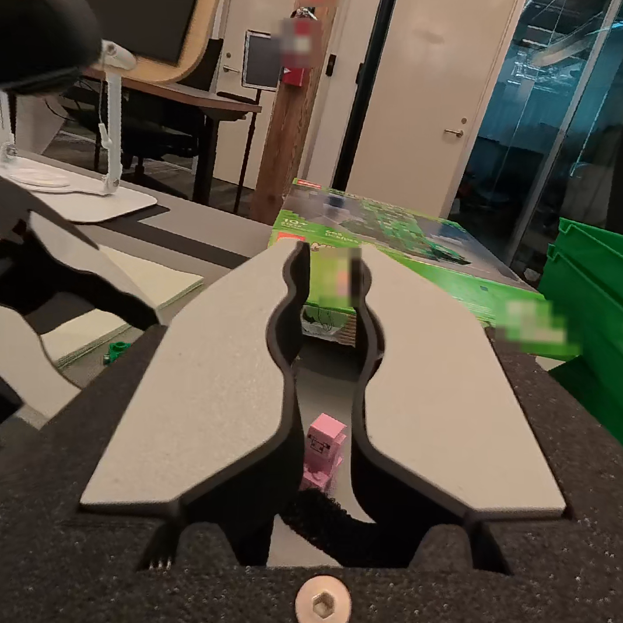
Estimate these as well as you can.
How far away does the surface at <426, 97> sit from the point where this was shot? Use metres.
3.518 metres.
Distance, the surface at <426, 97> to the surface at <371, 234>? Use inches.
142.2 inches.
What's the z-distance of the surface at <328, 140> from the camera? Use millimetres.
3723 millimetres.
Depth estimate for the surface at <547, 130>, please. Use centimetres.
342.0 centimetres.
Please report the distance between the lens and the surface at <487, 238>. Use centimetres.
386.4 centimetres.
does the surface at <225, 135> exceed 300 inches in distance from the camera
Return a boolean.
False
